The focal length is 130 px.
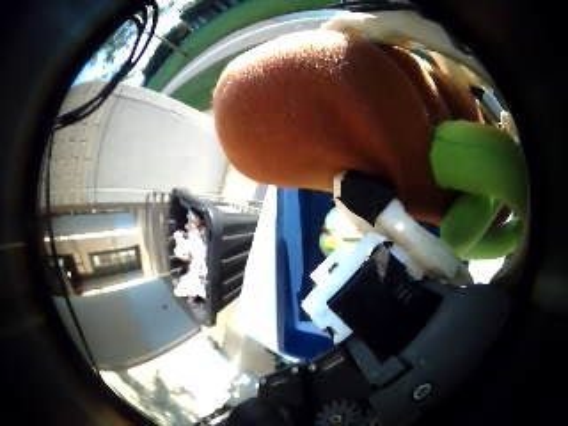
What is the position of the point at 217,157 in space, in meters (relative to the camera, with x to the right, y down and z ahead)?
(-0.659, -0.524, 1.208)

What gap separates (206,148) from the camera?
1.08 m

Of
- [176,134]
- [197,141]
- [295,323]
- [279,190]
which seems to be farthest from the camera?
[197,141]

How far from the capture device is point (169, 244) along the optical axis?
1.740ft

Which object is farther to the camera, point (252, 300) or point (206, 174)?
point (206, 174)

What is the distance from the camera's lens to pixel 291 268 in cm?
16.1

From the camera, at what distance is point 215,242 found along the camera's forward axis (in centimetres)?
35.0

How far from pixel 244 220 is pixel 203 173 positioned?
3.137 feet

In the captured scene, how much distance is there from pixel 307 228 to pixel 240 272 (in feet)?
1.56

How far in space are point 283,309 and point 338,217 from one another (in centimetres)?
13.7

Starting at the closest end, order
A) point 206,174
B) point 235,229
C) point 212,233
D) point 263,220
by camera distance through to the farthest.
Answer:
point 263,220 → point 212,233 → point 235,229 → point 206,174

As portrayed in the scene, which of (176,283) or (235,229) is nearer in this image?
(235,229)

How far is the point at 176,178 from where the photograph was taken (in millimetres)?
915

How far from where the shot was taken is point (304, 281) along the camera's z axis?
0.20 metres

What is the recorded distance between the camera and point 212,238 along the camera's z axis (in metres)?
0.34

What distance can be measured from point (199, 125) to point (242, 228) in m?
1.09

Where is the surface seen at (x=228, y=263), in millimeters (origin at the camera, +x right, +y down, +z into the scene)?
(-201, 196, 446)

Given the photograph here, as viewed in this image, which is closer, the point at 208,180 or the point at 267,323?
the point at 267,323

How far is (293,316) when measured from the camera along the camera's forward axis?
0.567 ft

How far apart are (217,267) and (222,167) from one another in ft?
3.92

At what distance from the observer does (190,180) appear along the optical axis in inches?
40.86

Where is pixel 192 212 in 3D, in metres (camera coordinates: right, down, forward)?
(-0.330, 0.009, 0.432)

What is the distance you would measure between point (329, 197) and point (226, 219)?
1.135 ft
